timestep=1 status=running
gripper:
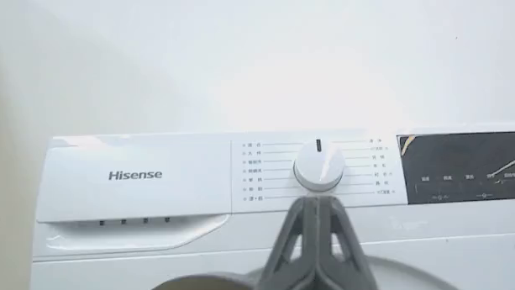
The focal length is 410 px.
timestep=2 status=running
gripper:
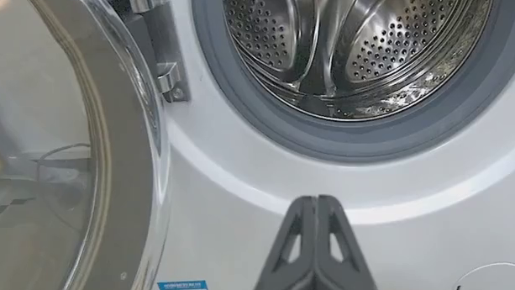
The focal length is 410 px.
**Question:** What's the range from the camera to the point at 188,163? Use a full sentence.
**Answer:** In camera coordinates, the point at 188,163 has a depth of 47.6 cm.

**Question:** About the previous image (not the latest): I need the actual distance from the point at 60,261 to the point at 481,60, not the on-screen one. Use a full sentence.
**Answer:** The vector from the point at 60,261 to the point at 481,60 has a length of 89.9 cm.

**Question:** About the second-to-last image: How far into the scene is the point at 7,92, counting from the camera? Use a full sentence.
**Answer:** The distance between the lens and the point at 7,92 is 101.5 cm.

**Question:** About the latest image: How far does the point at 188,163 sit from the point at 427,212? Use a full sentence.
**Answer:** The estimated distance from the point at 188,163 to the point at 427,212 is 29.2 cm.

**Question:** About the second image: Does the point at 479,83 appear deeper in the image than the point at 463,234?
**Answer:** nope

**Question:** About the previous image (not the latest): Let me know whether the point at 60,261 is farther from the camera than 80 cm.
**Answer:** nope

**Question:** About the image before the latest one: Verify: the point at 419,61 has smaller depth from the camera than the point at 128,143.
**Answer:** nope

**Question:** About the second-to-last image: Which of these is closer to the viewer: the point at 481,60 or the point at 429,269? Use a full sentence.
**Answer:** Comparing the point at 481,60 and the point at 429,269, the smaller distance from the camera belongs to the point at 429,269.

